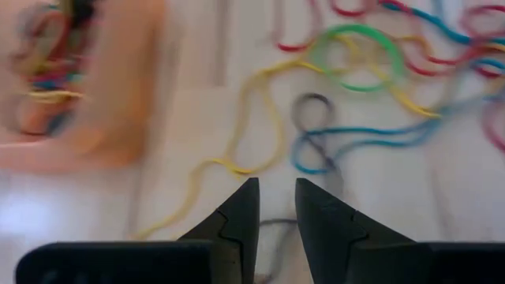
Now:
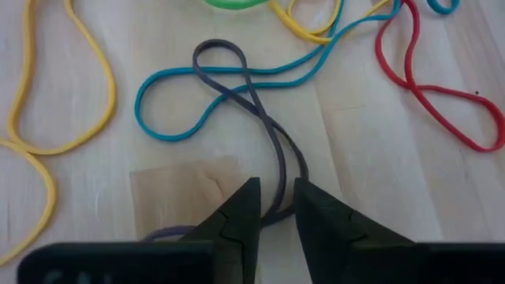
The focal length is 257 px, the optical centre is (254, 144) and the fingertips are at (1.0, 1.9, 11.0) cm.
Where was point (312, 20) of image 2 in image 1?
[422, 100]
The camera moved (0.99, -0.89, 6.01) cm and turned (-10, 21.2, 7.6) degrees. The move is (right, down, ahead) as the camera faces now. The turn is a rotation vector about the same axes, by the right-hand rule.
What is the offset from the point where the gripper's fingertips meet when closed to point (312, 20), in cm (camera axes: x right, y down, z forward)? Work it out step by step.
In image 1: (422, 100)
Lens distortion: small
Corrected for the turn = (422, 100) rotated by (10, -21.2, -7.6) degrees = (304, 48)
Parallax in y = 48 − 20 = 28 px
Pixels from centre = 48 − 144 = -96 px
Depth = (focal length × move down − pixels from centre × move ahead) ÷ parallax = (257 × (-0.89) − (-96) × 6.01) ÷ 28 = (-228.73 − (-576.96)) ÷ 28 = 348.23 ÷ 28 = 12.4 cm
Right of the camera = (x − centre x) × depth ÷ focal length = (312 − 254) × 12.4 ÷ 257 = 2.8 cm
Down from the camera = (y − centre y) × depth ÷ focal length = (20 − 144) × 12.4 ÷ 257 = -6.0 cm
From the fingertips = (right, down, depth) − fingertips = (2.8, -6.0, 12.4) − (1.0, 1.9, 11.0) = (1.8, -7.9, 1.4) cm
If I closed now, would that point be between the fingertips? no
